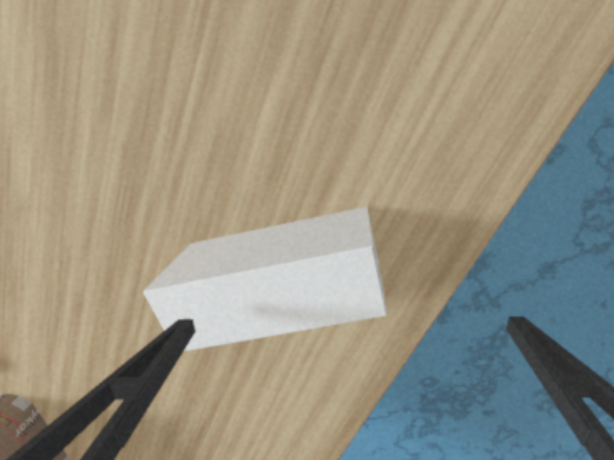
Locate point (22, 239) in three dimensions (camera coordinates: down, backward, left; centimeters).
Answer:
(0.5, -17.3, 12.6)

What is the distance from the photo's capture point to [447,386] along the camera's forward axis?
94.5cm

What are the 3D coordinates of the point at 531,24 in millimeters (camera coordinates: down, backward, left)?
(-71, -117, -78)

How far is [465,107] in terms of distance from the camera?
0.129 metres

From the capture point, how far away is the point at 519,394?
3.049ft

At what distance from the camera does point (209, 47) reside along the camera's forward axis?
0.133m

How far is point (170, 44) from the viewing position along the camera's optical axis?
5.31 inches

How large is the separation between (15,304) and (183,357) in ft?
0.272

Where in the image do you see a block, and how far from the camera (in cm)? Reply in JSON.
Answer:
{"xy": [274, 281], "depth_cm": 11.9}

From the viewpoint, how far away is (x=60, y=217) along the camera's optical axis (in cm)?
16.7

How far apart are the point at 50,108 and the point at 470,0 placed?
0.158m

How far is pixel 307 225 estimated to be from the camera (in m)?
0.145

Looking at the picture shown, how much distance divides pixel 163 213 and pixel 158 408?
12.2 centimetres

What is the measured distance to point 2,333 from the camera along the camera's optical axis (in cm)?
19.7

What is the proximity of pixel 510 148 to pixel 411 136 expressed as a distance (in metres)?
0.040
